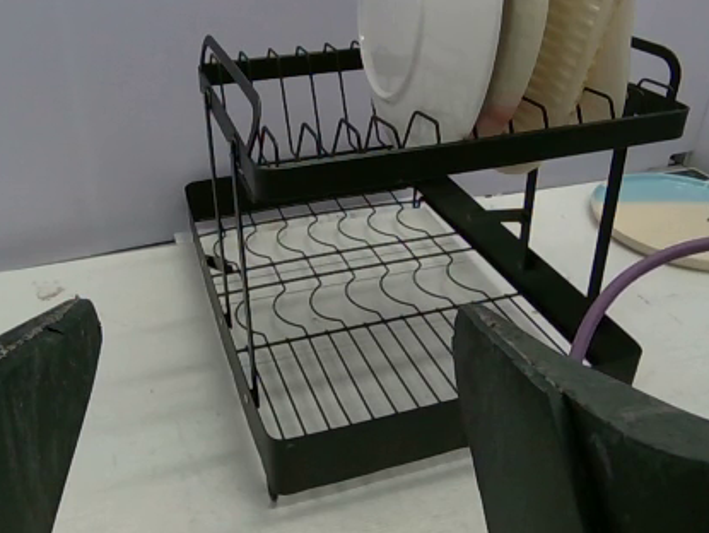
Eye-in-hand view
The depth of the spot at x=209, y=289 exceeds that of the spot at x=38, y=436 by 20.5 inches.
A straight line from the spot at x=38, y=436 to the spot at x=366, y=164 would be 10.1 inches long.
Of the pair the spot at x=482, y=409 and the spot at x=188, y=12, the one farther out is the spot at x=188, y=12.
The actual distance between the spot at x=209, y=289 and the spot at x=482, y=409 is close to 20.9 inches.
